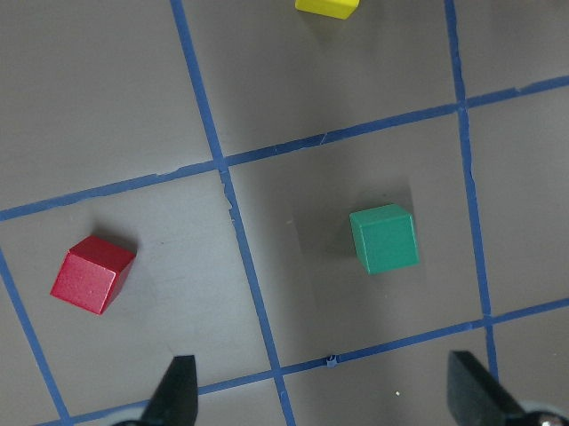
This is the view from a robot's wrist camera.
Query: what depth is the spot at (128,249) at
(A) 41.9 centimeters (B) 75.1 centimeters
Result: A
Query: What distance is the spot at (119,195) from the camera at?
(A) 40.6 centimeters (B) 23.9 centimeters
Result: A
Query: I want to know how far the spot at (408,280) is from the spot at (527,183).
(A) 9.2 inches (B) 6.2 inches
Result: B
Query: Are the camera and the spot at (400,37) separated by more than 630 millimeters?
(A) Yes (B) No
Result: B
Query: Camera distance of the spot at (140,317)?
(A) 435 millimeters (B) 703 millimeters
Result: A
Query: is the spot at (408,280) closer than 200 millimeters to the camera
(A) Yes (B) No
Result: B
